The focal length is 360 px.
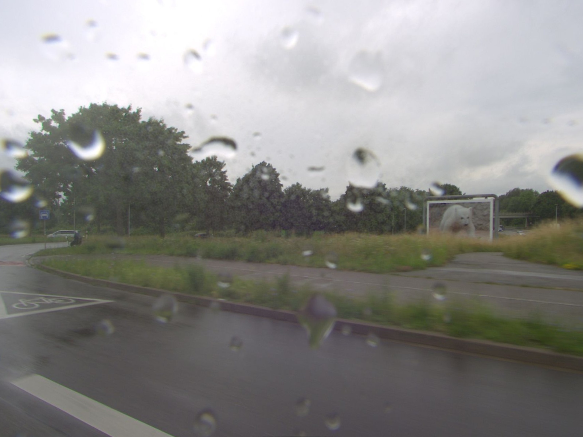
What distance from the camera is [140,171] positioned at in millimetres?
31224

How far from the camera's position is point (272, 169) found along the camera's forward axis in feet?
206

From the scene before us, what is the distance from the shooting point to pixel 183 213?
1677 inches

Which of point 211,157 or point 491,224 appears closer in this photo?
point 491,224

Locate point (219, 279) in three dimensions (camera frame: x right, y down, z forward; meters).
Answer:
(-1.72, 1.39, 8.50)

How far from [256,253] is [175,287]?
5.56 meters

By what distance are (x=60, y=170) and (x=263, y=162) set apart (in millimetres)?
37312

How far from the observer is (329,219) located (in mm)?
62797

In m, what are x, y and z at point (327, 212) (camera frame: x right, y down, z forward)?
(6.67, -1.06, 66.50)

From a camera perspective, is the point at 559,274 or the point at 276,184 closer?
the point at 559,274

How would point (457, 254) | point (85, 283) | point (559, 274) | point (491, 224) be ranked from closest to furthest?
point (559, 274), point (85, 283), point (457, 254), point (491, 224)

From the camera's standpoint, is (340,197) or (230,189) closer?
(230,189)

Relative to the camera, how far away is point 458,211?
42.0 meters

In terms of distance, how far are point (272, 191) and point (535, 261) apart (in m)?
48.0

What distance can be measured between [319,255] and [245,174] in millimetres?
51918

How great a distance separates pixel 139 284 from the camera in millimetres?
9195

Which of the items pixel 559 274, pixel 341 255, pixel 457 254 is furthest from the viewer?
pixel 457 254

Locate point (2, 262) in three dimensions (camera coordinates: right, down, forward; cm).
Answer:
(-1453, 212, 1810)

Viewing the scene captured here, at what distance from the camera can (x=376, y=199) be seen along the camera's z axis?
64.6m

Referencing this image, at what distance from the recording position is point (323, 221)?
62579 mm

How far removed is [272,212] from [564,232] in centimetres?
4874

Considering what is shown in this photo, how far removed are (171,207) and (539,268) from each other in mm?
33314

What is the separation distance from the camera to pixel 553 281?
28.1 ft
